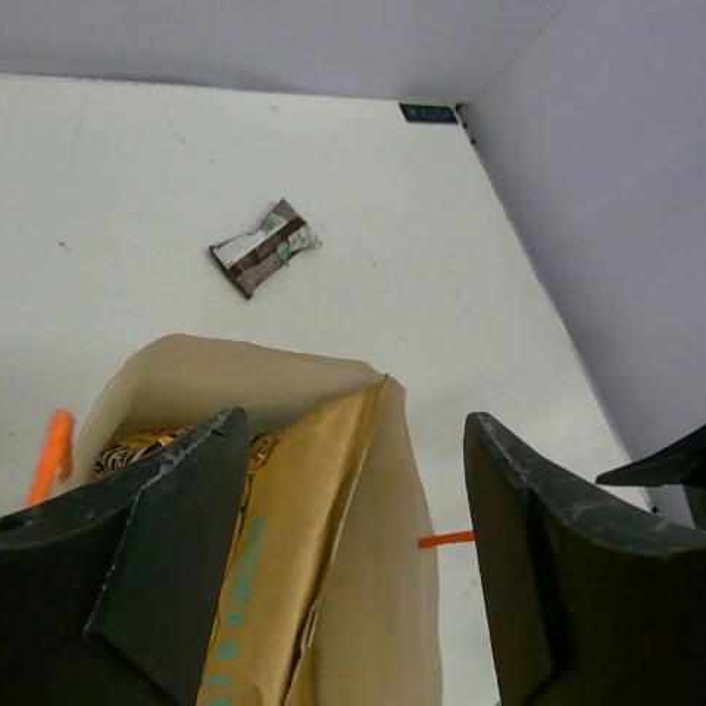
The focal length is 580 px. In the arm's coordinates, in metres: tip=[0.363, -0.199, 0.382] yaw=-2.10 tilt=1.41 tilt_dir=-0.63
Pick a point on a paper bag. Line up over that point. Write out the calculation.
Paper bag: at (371, 650)
Where the gripper would land: (98, 579)
Gap right in the picture ≈ 0.090 m
Gap up in the picture ≈ -0.048 m
Picture right, in the arm's axes = (cos(yaw), sin(yaw)) = (cos(-2.10), sin(-2.10)) = (-0.505, -0.863)
Picture up, in the arm's axes = (-sin(yaw), cos(yaw)) = (0.863, -0.505)
Move = gap right × picture right + gap up × picture up = 0.090 × (-0.505, -0.863) + (-0.048) × (0.863, -0.505) = (-0.087, -0.053) m
Goal = tip + move = (0.363, -0.199) + (-0.087, -0.053) = (0.276, -0.252) m
Length of the move = √((-0.087)² + (-0.053)²) = 0.102 m
Lined up to begin with (within 0.02 m)? 0.102 ≥ 0.02, so no
